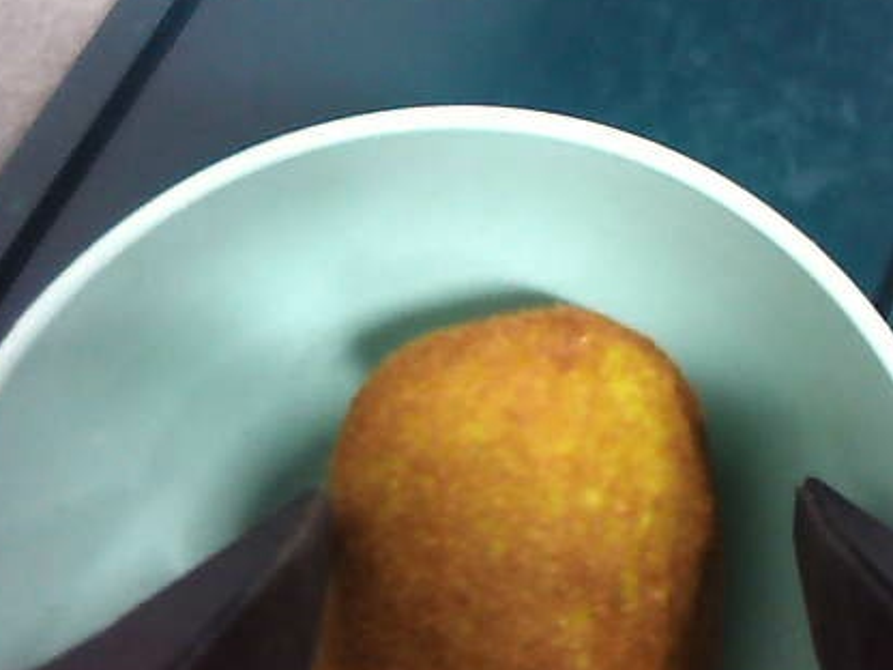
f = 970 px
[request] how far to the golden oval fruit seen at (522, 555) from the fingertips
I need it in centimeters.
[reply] 1.0
